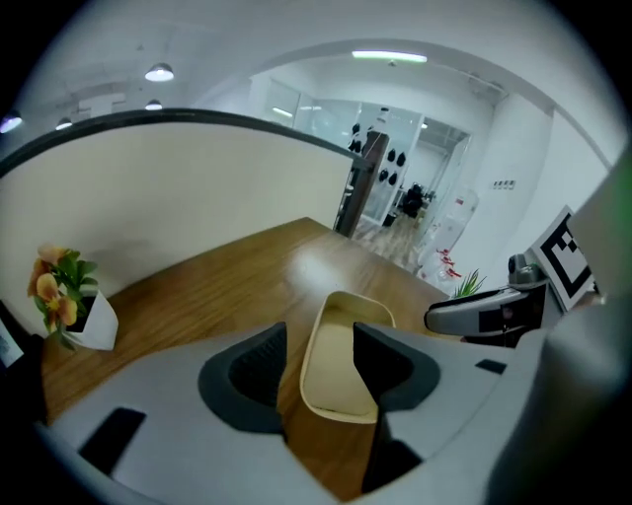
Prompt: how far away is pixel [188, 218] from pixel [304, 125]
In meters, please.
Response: I'd say 3.895 meters.

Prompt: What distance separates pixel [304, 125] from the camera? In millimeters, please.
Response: It's roughly 2871 millimeters from the lens.

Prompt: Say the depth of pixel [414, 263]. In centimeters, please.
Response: Depth: 194.6 centimeters.

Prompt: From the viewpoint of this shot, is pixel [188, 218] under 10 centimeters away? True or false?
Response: false

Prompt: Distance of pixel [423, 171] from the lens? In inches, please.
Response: Maybe 145.2 inches.

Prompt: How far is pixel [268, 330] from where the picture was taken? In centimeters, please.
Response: Depth: 7.3 centimeters.

